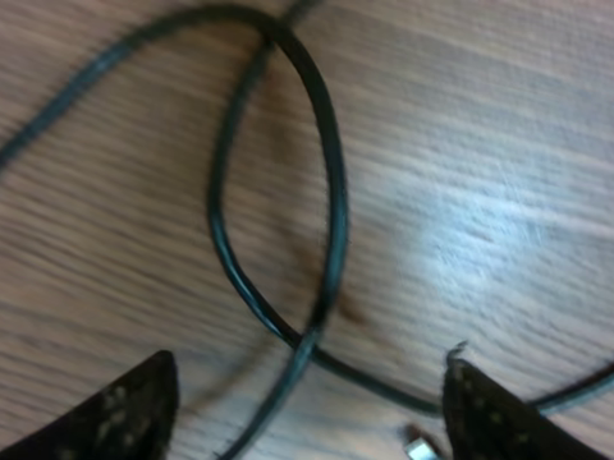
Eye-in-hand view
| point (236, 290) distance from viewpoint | 14.4 centimetres |
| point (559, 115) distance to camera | 13.2 centimetres |
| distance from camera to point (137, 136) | 14.1 centimetres |
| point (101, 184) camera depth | 14.4 centimetres |
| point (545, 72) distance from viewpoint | 13.0 centimetres |
